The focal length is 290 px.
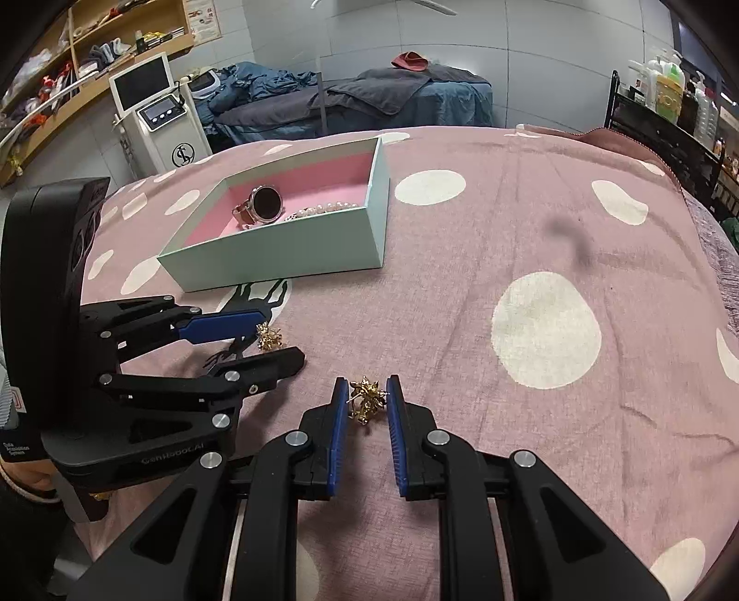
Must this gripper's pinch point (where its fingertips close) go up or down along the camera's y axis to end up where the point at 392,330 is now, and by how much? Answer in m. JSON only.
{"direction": "up", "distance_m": 0.026}

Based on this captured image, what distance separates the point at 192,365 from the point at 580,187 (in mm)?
369

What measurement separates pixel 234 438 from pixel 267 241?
0.133 metres

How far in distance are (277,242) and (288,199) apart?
0.145 meters

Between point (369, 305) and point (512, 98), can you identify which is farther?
point (512, 98)

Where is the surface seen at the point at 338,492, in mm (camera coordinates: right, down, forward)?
(-13, 77, 103)

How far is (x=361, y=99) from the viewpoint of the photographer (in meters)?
0.663

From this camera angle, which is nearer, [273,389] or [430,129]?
[273,389]

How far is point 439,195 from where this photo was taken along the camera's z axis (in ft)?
0.776

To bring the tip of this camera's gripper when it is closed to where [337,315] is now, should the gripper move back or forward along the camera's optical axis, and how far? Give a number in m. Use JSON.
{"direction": "forward", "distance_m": 0.044}

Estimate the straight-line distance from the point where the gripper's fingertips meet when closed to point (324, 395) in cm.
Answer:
2.7

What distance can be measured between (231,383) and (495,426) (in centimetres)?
11.6

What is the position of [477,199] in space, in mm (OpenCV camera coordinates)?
(94, -97, 219)

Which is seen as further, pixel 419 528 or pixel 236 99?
pixel 236 99

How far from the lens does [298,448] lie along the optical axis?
0.240ft

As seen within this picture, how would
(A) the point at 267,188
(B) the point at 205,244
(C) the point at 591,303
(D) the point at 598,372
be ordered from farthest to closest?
(A) the point at 267,188, (B) the point at 205,244, (C) the point at 591,303, (D) the point at 598,372

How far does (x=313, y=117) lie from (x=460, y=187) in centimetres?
88.7

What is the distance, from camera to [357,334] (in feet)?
0.525

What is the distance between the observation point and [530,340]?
0.128 m

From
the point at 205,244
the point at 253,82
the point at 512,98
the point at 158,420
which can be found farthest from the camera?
the point at 253,82

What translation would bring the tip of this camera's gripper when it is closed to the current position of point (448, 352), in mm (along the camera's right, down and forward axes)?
(39, -16, 9)

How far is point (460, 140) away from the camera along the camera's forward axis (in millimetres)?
302

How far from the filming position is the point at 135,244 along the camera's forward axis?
32.3cm

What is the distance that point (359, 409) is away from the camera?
123mm

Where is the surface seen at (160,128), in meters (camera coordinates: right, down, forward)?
(-1.015, -0.891, 0.872)

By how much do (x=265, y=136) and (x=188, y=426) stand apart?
4.705 feet

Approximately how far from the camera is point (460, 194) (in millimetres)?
230
